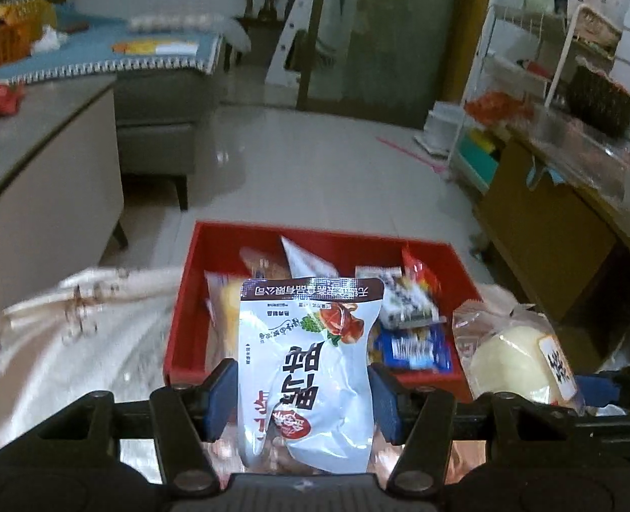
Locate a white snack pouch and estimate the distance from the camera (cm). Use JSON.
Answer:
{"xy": [308, 371], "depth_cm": 14.4}

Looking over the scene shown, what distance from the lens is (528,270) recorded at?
0.743 m

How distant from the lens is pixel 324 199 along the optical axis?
1.110 metres

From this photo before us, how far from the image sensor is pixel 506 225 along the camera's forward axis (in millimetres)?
830

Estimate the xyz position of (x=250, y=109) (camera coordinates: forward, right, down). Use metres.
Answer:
(1.666, -0.301, -0.697)

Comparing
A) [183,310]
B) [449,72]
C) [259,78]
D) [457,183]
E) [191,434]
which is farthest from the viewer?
[259,78]

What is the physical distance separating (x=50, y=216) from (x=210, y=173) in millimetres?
751

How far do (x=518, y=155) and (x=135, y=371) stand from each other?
0.871m

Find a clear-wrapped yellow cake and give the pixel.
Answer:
(227, 315)

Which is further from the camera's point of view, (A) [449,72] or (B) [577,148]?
(A) [449,72]

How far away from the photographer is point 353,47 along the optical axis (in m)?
1.629

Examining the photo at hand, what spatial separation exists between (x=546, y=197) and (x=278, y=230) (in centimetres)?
62.0

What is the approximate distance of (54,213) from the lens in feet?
1.351

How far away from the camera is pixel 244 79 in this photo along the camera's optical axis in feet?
6.954

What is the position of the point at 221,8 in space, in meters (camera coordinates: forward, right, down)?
(2.320, -0.684, -1.883)

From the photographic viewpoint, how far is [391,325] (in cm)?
31.0

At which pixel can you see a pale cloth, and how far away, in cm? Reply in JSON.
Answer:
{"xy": [63, 335], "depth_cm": 29.3}

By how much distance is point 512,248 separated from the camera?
80.2 cm

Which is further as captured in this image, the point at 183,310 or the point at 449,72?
the point at 449,72

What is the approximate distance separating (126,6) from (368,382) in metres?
3.232
